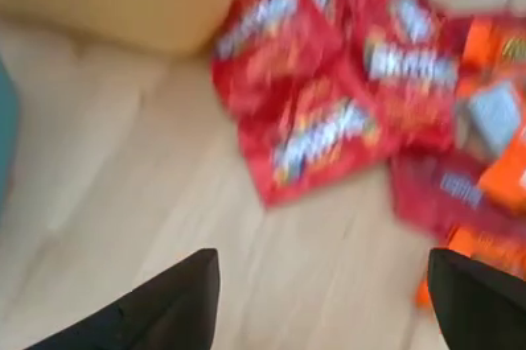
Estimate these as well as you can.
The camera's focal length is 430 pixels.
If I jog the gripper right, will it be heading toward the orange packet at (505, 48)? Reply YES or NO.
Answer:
YES
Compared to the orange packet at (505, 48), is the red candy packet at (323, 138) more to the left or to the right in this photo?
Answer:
left
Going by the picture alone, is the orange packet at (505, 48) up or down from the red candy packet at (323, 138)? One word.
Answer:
up
